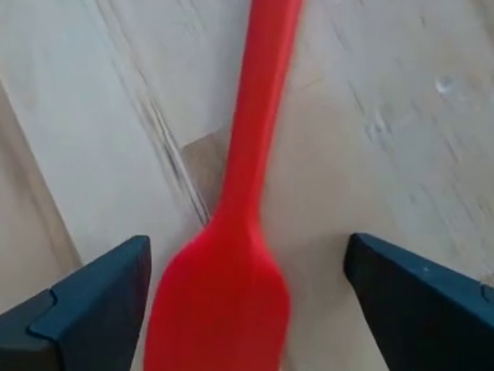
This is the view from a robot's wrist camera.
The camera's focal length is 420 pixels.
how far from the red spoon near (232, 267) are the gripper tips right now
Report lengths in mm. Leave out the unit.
9
